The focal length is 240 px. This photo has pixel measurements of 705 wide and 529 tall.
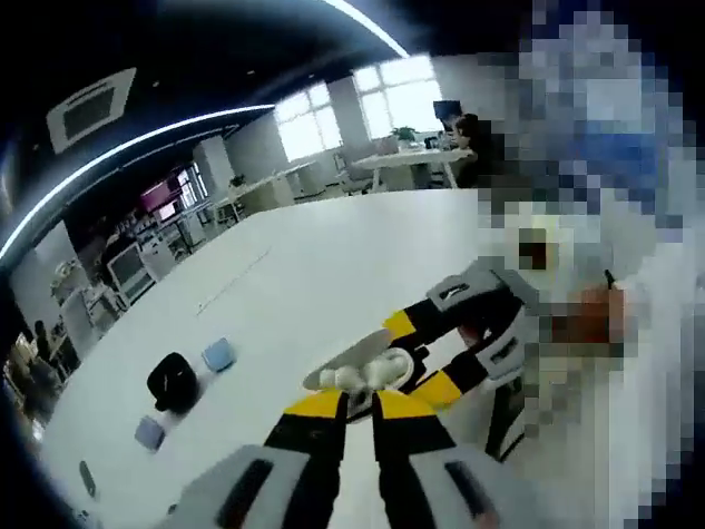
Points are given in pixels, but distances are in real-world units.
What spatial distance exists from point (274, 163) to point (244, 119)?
1.536 meters

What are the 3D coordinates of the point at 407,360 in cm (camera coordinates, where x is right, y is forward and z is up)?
(3.4, 13.5, -6.0)

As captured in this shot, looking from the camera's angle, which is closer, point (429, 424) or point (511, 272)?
point (429, 424)

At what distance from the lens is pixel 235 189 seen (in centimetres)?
384.3

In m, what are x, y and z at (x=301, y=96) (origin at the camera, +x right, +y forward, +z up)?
(-1.182, 4.270, 3.859)

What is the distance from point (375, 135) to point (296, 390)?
4.948 meters

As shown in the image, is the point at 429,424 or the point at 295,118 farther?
the point at 295,118

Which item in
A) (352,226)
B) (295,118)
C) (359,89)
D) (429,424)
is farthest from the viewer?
(295,118)

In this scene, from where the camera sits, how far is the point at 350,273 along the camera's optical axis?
1.456 feet

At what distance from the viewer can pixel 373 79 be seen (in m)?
3.633

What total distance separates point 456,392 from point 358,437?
0.416ft

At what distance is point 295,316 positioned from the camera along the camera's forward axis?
1.213ft

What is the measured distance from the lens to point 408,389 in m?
0.124

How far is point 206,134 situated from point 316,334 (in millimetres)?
6295

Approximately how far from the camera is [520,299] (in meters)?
0.127

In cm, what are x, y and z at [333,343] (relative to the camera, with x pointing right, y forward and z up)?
(-2.6, 30.1, -10.5)

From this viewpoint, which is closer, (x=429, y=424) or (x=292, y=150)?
(x=429, y=424)

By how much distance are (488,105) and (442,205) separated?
423.7 centimetres

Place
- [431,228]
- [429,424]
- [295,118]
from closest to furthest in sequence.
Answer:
[429,424] < [431,228] < [295,118]

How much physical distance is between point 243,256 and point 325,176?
16.051 feet

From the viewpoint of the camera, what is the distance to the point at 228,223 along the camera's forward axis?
13.821 feet

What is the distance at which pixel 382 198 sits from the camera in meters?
0.828

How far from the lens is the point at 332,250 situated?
0.550 meters
